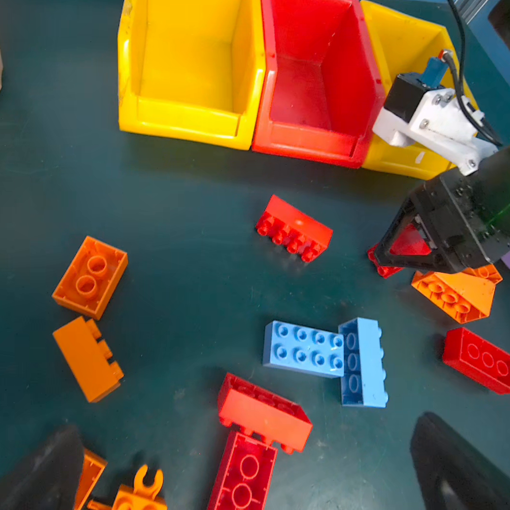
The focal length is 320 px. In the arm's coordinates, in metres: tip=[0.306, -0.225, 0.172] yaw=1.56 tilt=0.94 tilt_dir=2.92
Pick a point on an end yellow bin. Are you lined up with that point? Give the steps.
End yellow bin: at (191, 29)
Going straight down, the gripper lands at: (174, 425)
Error right in the picture ≈ -0.012 m (measured in the arm's xy plane; from this camera angle, the point appears right of the landing spot)
Error up in the picture ≈ 0.380 m
Picture right, in the arm's axes = (cos(yaw), sin(yaw)) = (cos(1.56), sin(1.56)) = (0.011, 1.000)
Picture up, in the arm's axes = (-sin(yaw), cos(yaw)) = (-1.000, 0.011)
Move = error right × picture right + error up × picture up = -0.012 × (0.011, 1.000) + 0.380 × (-1.000, 0.011) = (-0.380, -0.008) m
Target = tip + move = (0.306, -0.225) + (-0.380, -0.008) = (-0.074, -0.233) m
Length of the move = √((-0.380)² + (-0.008)²) = 0.380 m
Lined up (within 0.02 m)? 0.380 ≥ 0.02, so no
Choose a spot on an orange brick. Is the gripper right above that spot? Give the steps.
Orange brick: at (87, 355)
Going straight down, the gripper lands at: (174, 425)
Error right in the picture ≈ -0.061 m
Error up in the picture ≈ 0.039 m
Picture right, in the arm's axes = (cos(yaw), sin(yaw)) = (cos(1.56), sin(1.56)) = (0.011, 1.000)
Picture up, in the arm's axes = (-sin(yaw), cos(yaw)) = (-1.000, 0.011)
Move = error right × picture right + error up × picture up = -0.061 × (0.011, 1.000) + 0.039 × (-1.000, 0.011) = (-0.040, -0.061) m
Target = tip + move = (0.306, -0.225) + (-0.040, -0.061) = (0.266, -0.286) m
Length of the move = √((-0.040)² + (-0.061)²) = 0.073 m
Lined up (within 0.02 m)? 0.073 ≥ 0.02, so no
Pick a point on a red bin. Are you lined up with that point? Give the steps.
Red bin: at (323, 92)
Going straight down, the gripper lands at: (174, 425)
Error right in the picture ≈ 0.154 m
Error up in the picture ≈ 0.340 m
Picture right, in the arm's axes = (cos(yaw), sin(yaw)) = (cos(1.56), sin(1.56)) = (0.011, 1.000)
Picture up, in the arm's axes = (-sin(yaw), cos(yaw)) = (-1.000, 0.011)
Move = error right × picture right + error up × picture up = 0.154 × (0.011, 1.000) + 0.340 × (-1.000, 0.011) = (-0.338, 0.158) m
Target = tip + move = (0.306, -0.225) + (-0.338, 0.158) = (-0.032, -0.067) m
Length of the move = √((-0.338)² + 0.158²) = 0.373 m
Lined up (within 0.02 m)? 0.373 ≥ 0.02, so no
